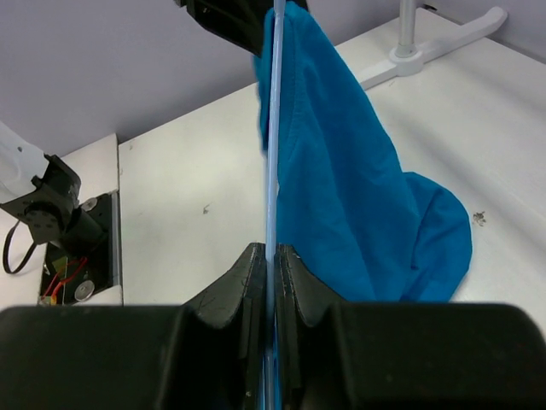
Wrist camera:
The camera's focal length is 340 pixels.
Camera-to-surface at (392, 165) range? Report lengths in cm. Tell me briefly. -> Maybe 28.1 centimeters.
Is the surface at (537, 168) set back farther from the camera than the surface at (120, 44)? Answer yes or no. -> No.
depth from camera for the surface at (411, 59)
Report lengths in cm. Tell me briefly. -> Roughly 55.8 centimeters from the viewpoint.
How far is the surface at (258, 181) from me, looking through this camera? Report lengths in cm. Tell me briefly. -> 51.3 centimeters, roughly.
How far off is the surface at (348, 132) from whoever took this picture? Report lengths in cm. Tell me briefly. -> 25.8 centimeters.
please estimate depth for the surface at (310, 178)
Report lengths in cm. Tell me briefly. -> Approximately 22.5 centimeters.
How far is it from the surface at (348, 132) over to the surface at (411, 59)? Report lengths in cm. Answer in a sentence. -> The distance is about 39.4 centimeters.
